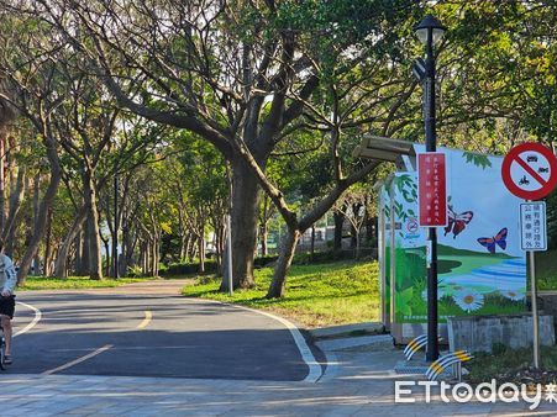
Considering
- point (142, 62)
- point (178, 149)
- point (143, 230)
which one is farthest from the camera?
point (143, 230)

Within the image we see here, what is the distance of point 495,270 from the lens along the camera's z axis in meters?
12.9

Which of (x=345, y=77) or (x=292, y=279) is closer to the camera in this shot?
(x=345, y=77)

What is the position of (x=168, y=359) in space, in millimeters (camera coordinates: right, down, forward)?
(-1633, 2248, 12027)

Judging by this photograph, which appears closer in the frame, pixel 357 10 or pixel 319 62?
pixel 357 10

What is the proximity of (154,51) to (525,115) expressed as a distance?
9.23 meters

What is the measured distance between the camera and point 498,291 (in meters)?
13.0

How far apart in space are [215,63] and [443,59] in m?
6.15

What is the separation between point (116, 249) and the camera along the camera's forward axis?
46.8 metres

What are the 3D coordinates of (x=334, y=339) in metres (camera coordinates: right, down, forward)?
(1.00, 2.37, 14.72)

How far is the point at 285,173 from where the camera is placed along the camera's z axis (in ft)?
148

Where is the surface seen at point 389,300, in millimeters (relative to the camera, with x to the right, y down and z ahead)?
(1957, 1622, 14407)

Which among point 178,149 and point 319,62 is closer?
point 319,62

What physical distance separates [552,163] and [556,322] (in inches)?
201

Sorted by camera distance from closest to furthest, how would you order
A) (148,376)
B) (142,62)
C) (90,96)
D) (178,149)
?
1. (148,376)
2. (142,62)
3. (90,96)
4. (178,149)

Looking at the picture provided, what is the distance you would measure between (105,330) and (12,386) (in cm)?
653

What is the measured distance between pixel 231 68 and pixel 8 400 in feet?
45.2

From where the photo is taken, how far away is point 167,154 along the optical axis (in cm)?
3946

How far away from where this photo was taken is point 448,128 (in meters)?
24.9

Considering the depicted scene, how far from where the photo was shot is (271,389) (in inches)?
376

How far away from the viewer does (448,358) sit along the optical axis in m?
10.2

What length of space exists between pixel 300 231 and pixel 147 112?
5.70m

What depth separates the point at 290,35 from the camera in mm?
17943
